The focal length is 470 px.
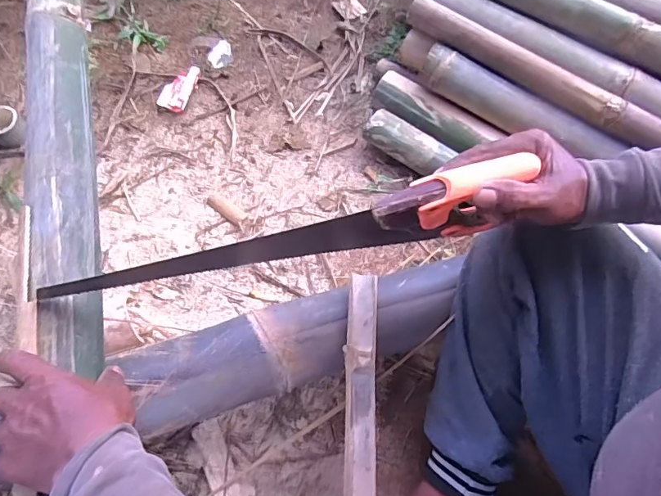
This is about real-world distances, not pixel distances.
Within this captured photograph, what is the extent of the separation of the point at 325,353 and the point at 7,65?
0.849 m

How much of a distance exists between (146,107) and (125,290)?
35.9 cm

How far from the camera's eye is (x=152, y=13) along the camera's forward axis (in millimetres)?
935

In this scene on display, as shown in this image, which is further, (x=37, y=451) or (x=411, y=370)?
(x=411, y=370)

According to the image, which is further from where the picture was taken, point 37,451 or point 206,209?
point 206,209

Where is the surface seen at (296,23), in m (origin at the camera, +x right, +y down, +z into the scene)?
(-0.068, -0.442, 0.937)

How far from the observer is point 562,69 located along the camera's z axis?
689 millimetres

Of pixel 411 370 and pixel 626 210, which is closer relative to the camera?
pixel 626 210

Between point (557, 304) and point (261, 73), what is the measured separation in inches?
26.12

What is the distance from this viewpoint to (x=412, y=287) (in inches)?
22.47

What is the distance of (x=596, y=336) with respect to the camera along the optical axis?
0.436 meters

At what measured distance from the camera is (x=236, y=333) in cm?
51.0

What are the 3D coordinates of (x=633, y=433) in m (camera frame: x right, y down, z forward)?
(0.208, 0.128, 0.321)

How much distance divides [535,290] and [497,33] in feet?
1.464

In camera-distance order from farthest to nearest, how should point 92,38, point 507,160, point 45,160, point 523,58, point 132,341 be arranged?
point 92,38, point 523,58, point 132,341, point 45,160, point 507,160

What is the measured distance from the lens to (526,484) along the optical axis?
59.6 cm

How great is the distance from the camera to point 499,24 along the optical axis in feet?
2.366

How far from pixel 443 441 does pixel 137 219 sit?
56.6cm

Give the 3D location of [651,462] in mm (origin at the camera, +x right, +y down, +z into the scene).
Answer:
(189, 126, 275)

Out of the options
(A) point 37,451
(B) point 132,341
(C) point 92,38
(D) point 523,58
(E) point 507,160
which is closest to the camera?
(A) point 37,451

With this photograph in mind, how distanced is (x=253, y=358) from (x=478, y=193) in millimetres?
282

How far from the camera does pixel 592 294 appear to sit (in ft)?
1.435

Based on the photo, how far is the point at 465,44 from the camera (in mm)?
714
